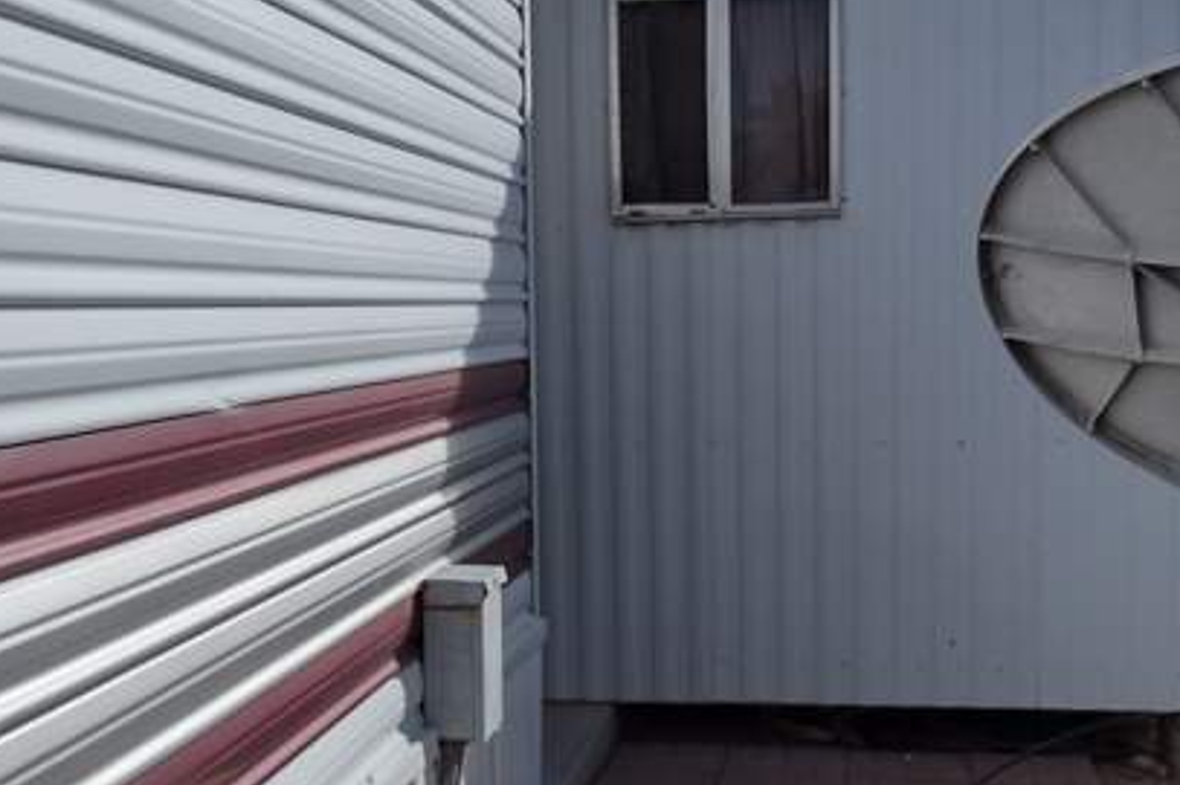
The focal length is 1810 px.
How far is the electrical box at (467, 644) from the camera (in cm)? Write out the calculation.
Endpoints: (462, 564), (462, 744)
Physical span: about 25.0 cm
Span in the image = 744 - 564 = 180 px
Depth = focal length * physical span / span in the image = 1810 * 25.0 / 180 = 251.4 cm
